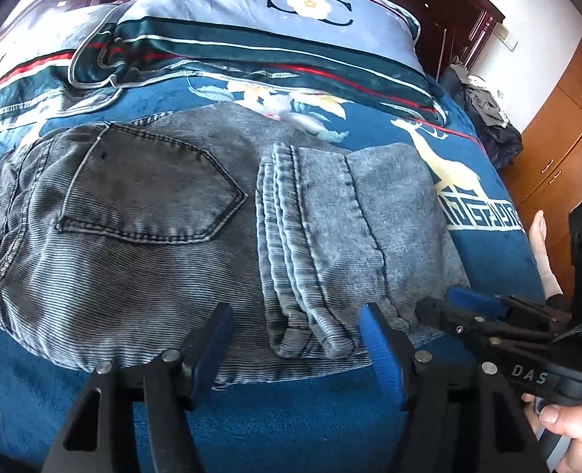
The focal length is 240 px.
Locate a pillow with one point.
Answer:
(259, 22)

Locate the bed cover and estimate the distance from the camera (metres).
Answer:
(489,248), 0.242 metres

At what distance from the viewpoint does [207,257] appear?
0.132 metres

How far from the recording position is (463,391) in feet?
0.170

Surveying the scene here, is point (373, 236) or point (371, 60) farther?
point (371, 60)

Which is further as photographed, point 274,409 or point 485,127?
point 485,127

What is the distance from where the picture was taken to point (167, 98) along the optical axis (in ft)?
0.784

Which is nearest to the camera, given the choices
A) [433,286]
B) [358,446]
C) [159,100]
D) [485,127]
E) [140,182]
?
[358,446]

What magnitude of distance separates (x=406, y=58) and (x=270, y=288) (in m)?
0.493

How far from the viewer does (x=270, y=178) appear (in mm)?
189

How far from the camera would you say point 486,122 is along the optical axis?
0.527 metres

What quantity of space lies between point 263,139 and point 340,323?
173 mm

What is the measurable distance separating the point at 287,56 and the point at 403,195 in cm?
30.4

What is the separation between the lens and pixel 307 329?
12.2cm

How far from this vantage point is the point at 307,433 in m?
0.101

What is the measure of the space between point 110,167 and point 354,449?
0.231 m

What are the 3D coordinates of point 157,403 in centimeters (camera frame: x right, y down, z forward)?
(-3.7, 4.6, 4.8)

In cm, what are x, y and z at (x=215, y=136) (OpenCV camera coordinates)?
(-6.7, -8.9, 19.8)

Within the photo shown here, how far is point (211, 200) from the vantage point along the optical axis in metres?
0.159
